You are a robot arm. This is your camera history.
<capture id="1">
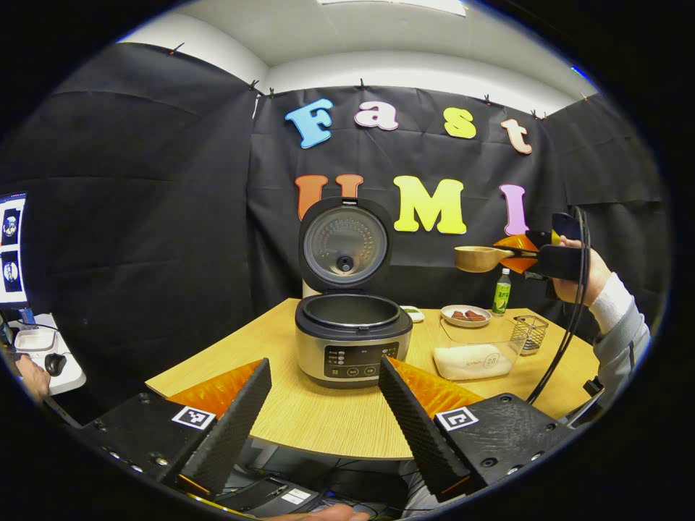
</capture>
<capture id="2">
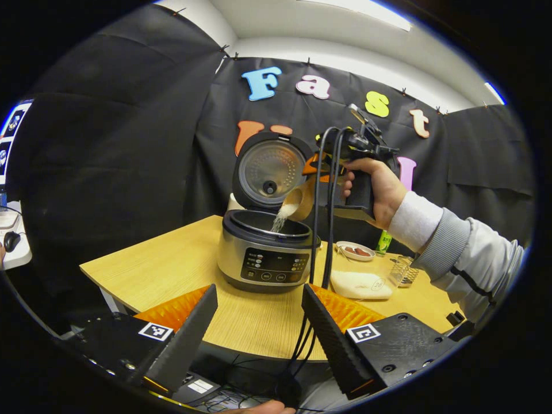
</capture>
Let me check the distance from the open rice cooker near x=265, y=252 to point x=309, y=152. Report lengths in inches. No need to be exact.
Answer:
15 inches
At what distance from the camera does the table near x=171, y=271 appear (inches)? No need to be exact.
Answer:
13 inches
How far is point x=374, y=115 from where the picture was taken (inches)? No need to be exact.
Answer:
36 inches
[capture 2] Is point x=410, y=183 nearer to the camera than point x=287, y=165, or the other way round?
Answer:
point x=287, y=165
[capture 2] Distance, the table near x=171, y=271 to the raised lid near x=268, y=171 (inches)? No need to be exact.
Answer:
17 inches
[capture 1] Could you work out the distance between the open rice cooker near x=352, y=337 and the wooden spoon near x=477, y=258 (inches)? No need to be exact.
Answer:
11 inches
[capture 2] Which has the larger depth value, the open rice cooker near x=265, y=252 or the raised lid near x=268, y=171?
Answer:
the raised lid
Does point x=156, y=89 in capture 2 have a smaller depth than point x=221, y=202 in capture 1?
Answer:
yes
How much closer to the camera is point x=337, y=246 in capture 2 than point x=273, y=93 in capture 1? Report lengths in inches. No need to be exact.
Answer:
9 inches
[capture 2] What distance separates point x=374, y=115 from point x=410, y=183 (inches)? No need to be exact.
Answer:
21 inches
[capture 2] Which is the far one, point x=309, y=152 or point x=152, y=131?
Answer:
point x=152, y=131
